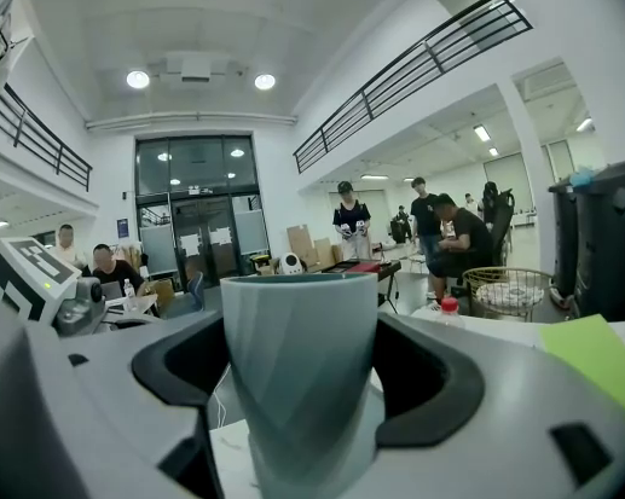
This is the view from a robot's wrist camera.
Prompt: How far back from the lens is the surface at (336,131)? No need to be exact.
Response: Approx. 3.84 m

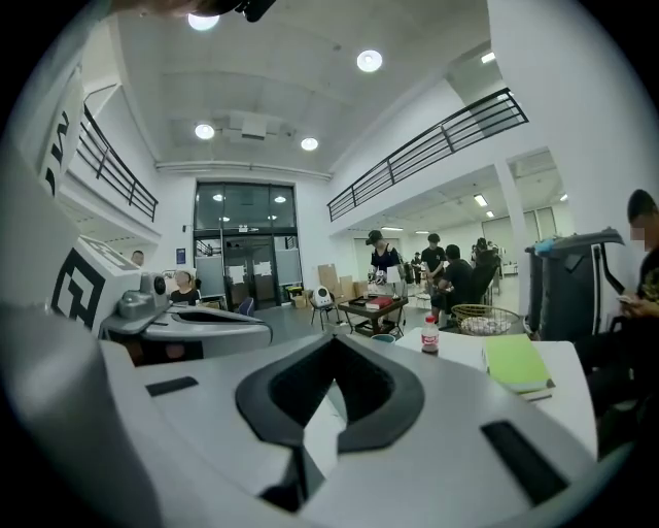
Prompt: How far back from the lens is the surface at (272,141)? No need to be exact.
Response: Approx. 4.10 m

